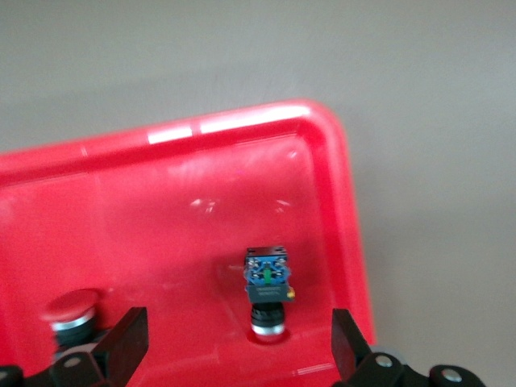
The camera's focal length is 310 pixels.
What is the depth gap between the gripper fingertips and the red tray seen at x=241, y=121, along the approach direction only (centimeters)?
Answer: Roughly 7.9 centimeters ahead of the tips.
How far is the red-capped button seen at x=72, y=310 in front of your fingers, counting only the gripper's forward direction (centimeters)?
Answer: Looks like 7.4 centimeters.
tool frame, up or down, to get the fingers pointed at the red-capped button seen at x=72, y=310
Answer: Move down.
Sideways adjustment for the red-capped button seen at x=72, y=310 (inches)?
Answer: Looks like 5.4 inches to the left.
